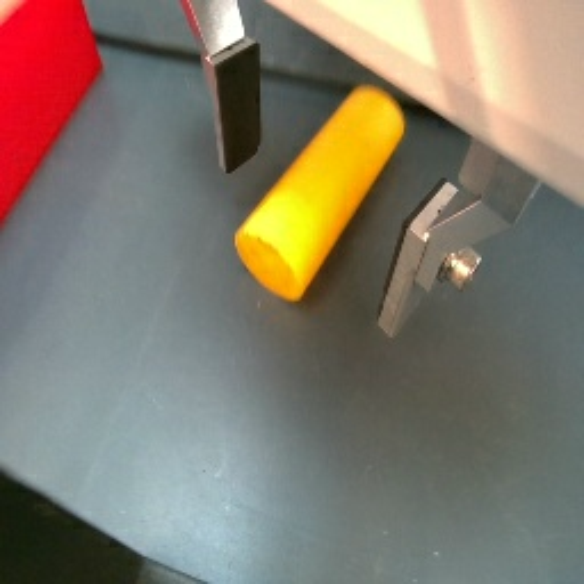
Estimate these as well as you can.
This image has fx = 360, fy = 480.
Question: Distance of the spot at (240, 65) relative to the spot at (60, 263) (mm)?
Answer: 106 mm

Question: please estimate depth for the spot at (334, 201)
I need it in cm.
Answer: 15.3 cm

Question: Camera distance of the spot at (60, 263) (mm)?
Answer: 163 mm

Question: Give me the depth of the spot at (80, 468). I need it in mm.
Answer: 121 mm

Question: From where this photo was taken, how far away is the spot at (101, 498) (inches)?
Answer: 4.6 in

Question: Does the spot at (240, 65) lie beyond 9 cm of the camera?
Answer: Yes

